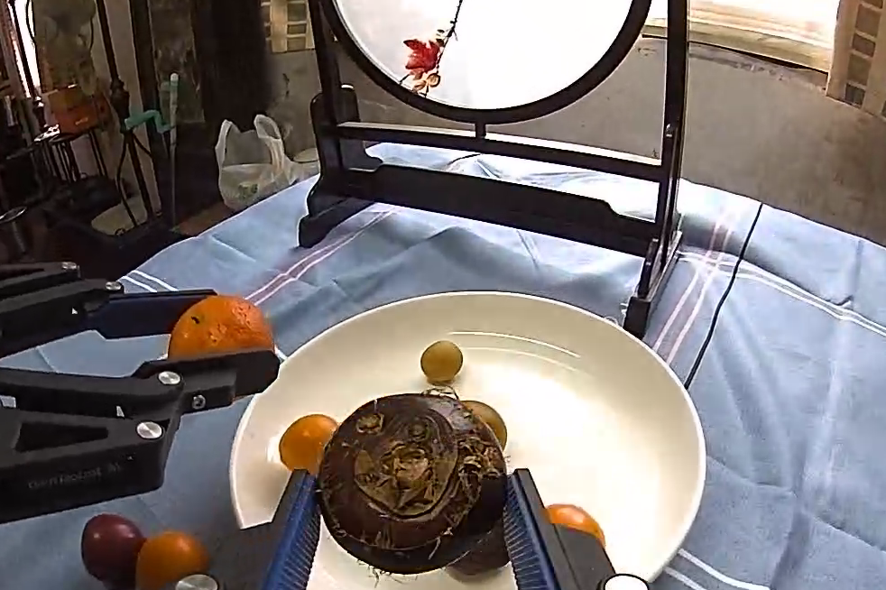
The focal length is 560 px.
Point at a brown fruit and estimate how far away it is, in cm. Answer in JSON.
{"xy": [410, 483], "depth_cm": 11.1}
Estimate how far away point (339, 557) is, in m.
0.263
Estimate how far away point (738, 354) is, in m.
0.359
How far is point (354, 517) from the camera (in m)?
0.112
